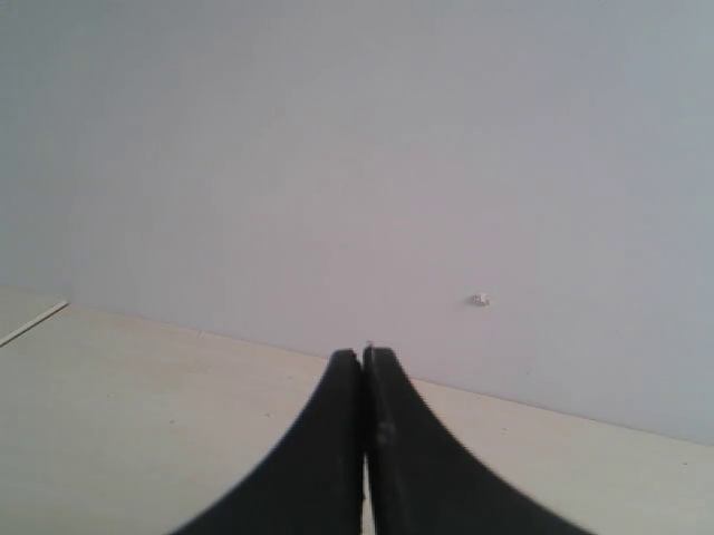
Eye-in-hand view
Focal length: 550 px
Point (543,125) sits deeper in the scene than point (126,488), by one hundred twenty-one millimetres.
As far as I can tell, point (102,388) is five hundred eighty-eight millimetres from the camera.
Point (624,259) appears at a camera distance of six hundred twenty-one millimetres.
